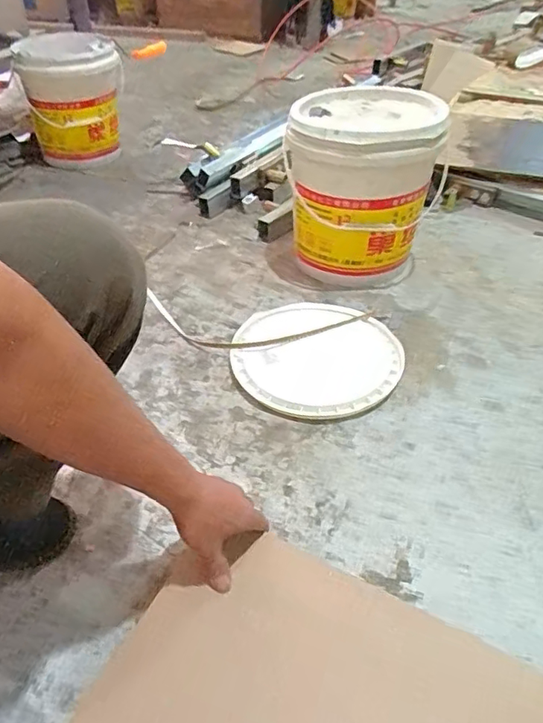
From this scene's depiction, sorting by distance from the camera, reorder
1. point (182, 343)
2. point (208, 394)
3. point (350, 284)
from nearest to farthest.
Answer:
point (208, 394), point (182, 343), point (350, 284)

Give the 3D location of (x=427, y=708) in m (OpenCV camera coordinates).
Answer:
(0.140, 0.313, 0.491)

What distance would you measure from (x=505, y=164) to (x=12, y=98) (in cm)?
135.9

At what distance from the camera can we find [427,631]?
20.80 inches

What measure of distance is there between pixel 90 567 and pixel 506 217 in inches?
44.92

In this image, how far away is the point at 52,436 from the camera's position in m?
0.359

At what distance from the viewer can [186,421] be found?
80.3 centimetres

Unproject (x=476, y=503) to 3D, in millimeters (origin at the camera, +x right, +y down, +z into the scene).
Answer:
(259, 182, 705)

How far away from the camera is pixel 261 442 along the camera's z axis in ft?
2.542

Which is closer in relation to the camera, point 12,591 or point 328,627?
point 328,627

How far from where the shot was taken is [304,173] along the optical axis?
1.010m

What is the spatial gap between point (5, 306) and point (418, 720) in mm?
494

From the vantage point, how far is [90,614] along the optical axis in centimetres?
57.7

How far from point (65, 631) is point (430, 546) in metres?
0.428

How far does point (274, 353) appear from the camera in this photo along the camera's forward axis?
0.885 metres

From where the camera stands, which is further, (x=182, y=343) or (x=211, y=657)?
(x=182, y=343)

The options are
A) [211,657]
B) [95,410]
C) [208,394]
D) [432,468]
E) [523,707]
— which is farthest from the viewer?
[208,394]

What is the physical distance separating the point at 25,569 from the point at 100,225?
0.438m

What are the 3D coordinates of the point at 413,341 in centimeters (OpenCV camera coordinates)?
(24.2, -3.5, 95.3)

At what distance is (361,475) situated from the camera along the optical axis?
2.405 ft

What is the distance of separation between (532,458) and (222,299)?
597mm

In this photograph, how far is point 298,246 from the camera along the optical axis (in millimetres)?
1080

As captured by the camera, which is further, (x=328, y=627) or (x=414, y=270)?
(x=414, y=270)
